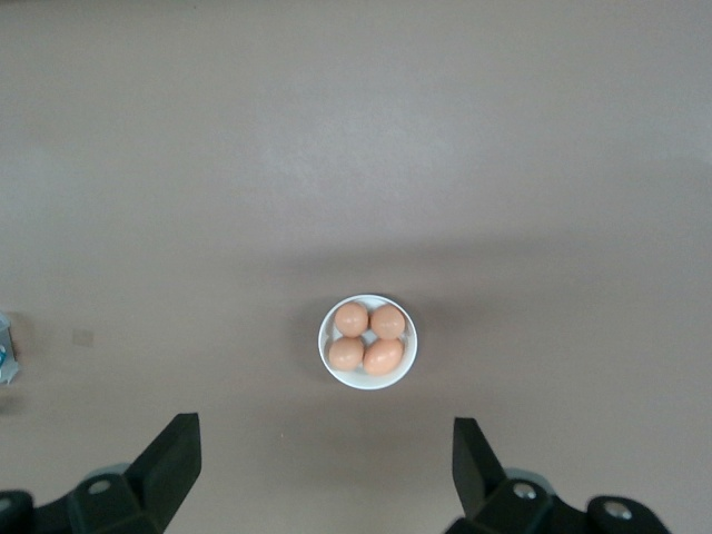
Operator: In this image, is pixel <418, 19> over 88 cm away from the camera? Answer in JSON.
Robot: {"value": false}
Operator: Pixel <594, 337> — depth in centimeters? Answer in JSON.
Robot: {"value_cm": 55.4}
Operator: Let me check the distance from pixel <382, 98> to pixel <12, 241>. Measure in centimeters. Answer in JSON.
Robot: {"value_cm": 51.6}
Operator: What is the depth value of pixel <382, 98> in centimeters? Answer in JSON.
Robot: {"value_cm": 51.6}
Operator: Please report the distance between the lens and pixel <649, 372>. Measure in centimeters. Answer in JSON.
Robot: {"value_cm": 55.9}
